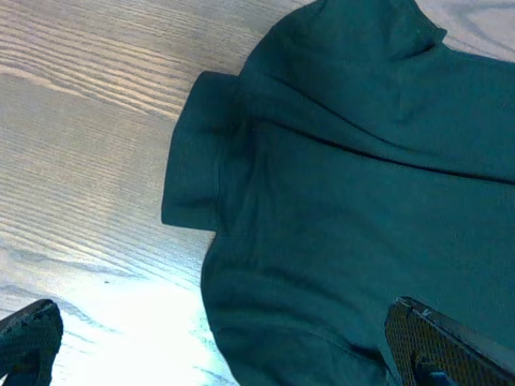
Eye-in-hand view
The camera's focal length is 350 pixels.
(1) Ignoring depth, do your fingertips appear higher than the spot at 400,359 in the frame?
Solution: Yes.
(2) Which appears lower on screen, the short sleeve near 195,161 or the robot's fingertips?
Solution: The robot's fingertips are lower in the frame.
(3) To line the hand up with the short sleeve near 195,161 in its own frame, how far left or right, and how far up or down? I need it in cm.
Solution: Move the gripper 3.3 cm left and 7.3 cm down.
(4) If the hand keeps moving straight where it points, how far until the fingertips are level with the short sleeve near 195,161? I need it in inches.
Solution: 12.2 in ahead.
